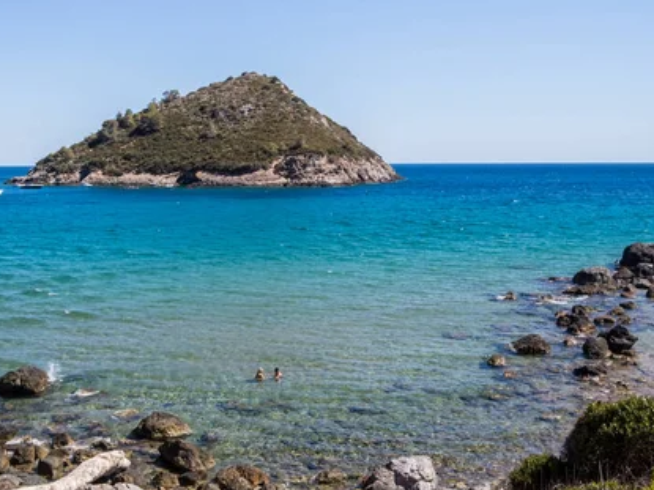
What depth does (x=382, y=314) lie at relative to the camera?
101 feet

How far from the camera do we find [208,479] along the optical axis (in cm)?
1543

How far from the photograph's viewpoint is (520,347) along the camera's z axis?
25209 mm

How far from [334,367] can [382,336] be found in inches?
177

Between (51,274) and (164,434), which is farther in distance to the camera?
(51,274)

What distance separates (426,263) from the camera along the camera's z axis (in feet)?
148

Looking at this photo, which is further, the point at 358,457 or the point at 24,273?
the point at 24,273

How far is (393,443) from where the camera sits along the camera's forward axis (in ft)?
56.6

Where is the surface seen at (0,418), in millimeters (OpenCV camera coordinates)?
(-8962, 4758, 18845)

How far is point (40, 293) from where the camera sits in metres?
35.0

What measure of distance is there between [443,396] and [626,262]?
2869cm

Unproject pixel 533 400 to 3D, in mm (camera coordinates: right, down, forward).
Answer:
(6048, 4566, 20211)

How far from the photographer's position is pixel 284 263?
45177 millimetres

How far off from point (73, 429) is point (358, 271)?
84.6 ft

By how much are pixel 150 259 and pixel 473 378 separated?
2991 centimetres

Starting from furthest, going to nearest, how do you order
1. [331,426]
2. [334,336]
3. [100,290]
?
[100,290]
[334,336]
[331,426]

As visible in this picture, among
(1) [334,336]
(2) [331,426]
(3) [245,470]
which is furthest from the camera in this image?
(1) [334,336]

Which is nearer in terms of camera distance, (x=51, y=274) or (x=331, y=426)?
(x=331, y=426)

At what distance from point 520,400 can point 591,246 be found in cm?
3804

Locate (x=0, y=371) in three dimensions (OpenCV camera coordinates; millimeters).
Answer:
(-10860, 4193, 22781)

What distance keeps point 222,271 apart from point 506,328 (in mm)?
19330

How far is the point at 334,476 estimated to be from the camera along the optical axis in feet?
50.7

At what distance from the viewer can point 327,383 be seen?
2158cm
